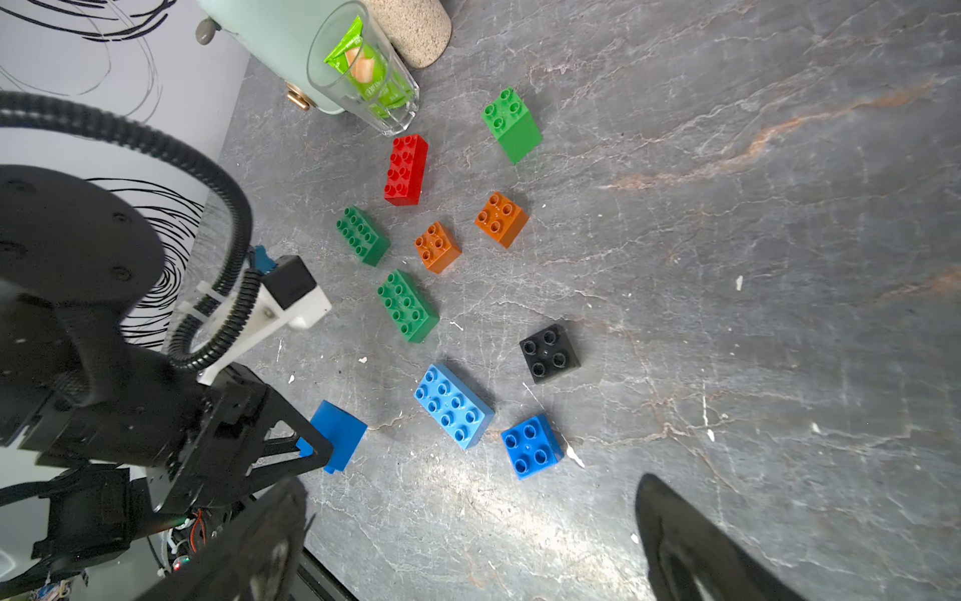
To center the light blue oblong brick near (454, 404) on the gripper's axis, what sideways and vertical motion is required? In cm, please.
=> 1.5 cm to the left / 10.3 cm down
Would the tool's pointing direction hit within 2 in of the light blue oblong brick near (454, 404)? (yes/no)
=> no
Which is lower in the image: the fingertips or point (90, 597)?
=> point (90, 597)
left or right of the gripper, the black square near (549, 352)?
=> right
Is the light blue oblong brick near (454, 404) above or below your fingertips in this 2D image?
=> above
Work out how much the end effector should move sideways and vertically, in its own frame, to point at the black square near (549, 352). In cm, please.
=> 5.5 cm to the right / 5.2 cm down
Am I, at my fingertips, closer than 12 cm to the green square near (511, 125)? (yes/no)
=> no
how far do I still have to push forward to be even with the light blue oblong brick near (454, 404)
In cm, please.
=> 14.4 cm
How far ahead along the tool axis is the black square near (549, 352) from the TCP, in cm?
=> 13.8 cm
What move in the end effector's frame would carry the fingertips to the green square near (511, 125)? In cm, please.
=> 3.0 cm to the right / 8.4 cm up / 23.6 cm forward
